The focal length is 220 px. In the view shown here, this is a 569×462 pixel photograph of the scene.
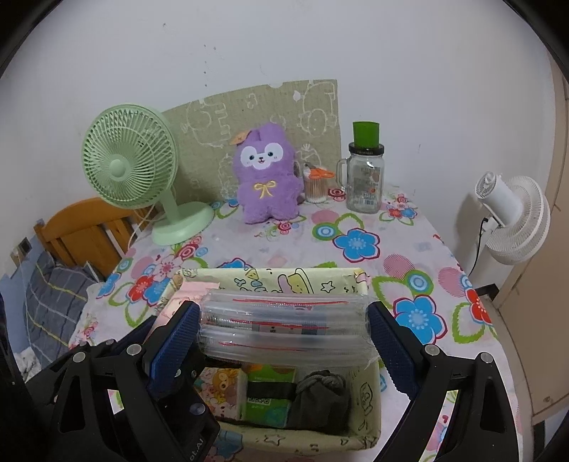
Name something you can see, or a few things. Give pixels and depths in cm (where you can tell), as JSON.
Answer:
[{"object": "glass jar", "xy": [365, 185]}, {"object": "flowered worktop", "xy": [356, 245], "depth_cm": 36.1}, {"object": "green pack", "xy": [270, 387], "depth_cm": 16.9}, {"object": "grey drawstring pouch", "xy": [318, 395], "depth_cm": 14.6}, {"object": "fabric basket", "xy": [359, 275], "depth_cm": 18.5}]

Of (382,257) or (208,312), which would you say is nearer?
(208,312)

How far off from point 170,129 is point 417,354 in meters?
0.412

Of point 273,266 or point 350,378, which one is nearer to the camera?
point 350,378

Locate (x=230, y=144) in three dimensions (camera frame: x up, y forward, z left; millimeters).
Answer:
(244, 490, 128)

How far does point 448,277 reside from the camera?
0.268 metres

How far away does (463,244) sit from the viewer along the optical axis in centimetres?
64.8

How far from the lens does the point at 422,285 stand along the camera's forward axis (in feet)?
0.885

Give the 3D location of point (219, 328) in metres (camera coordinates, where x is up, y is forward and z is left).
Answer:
(-0.045, 0.106, 0.033)

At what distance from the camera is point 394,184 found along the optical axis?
53.4 cm

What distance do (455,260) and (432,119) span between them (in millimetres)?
387

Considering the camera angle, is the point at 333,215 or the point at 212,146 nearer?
the point at 333,215

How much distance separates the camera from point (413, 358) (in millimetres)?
62

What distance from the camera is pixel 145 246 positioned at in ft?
1.500

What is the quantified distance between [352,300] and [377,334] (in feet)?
0.082

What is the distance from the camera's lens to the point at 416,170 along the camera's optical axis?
503mm

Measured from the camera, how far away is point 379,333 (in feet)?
0.297

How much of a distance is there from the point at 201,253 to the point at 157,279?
0.102 meters
